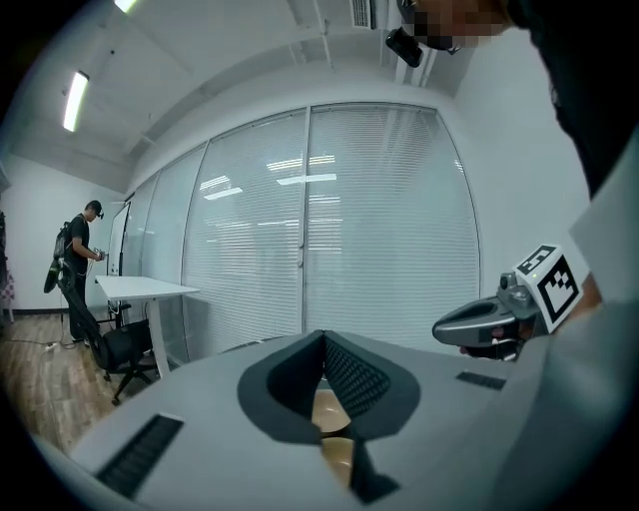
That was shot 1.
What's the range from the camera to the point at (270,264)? about 897 millimetres
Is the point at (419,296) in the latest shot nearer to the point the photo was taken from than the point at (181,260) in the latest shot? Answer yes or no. yes
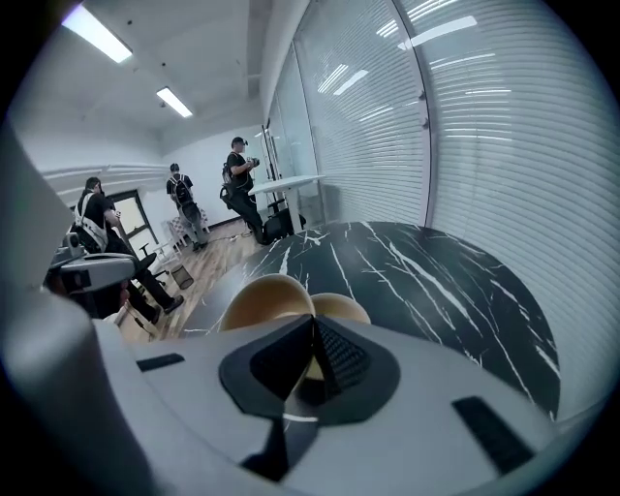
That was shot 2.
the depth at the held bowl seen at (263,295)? about 155 millimetres
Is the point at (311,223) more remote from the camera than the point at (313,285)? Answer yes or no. yes
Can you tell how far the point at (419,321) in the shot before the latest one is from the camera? about 705 millimetres
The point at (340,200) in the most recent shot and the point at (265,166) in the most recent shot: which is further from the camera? the point at (265,166) in the most recent shot
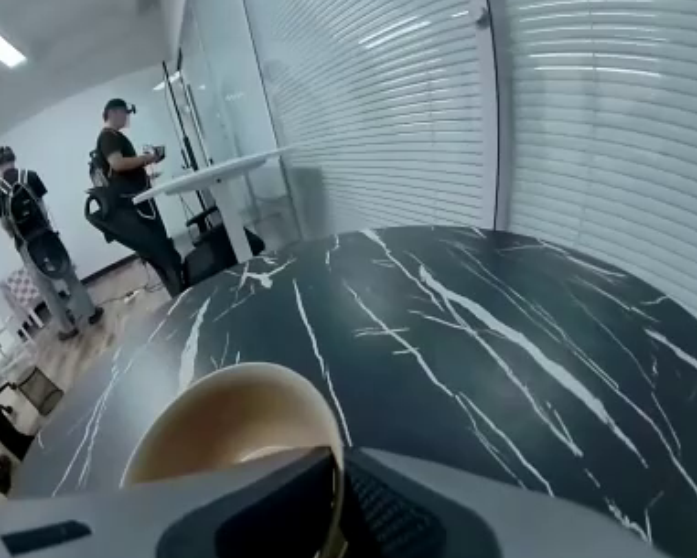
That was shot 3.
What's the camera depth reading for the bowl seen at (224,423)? about 134 millimetres
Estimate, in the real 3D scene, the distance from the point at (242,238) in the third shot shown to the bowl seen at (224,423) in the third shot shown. about 1108 millimetres
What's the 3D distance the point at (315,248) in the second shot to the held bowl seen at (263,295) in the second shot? about 312 millimetres
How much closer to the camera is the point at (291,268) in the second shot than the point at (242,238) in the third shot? 756 millimetres
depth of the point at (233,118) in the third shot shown about 1787 millimetres
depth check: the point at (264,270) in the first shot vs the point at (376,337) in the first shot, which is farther the point at (264,270) in the first shot
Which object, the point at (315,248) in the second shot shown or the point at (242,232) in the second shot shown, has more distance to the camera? the point at (242,232) in the second shot shown
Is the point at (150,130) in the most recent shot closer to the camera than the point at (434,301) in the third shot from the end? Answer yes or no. no
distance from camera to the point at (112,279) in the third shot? about 2964 millimetres
